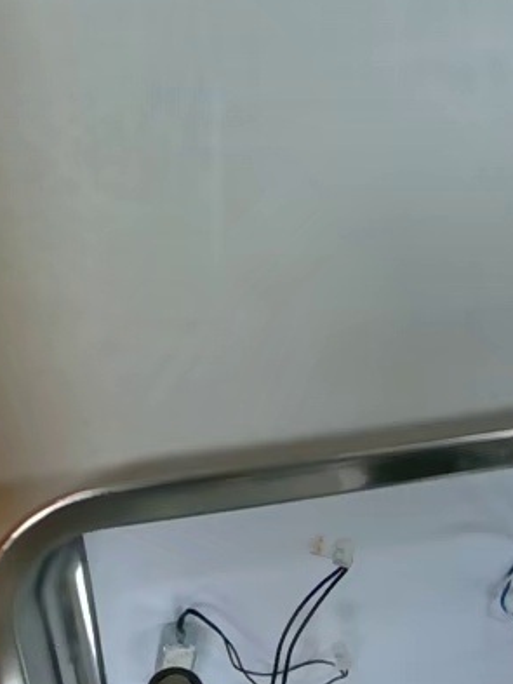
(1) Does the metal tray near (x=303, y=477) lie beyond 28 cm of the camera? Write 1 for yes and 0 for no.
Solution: 0
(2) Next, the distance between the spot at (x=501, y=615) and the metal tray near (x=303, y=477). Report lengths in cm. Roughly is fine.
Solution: 11 cm
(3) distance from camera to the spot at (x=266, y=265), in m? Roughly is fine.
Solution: Depth: 0.20 m.
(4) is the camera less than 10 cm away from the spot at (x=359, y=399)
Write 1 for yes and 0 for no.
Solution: 0
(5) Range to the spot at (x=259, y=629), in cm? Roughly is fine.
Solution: 22 cm from the camera.
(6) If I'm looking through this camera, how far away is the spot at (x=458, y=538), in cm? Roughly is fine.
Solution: The spot at (x=458, y=538) sits about 23 cm away.
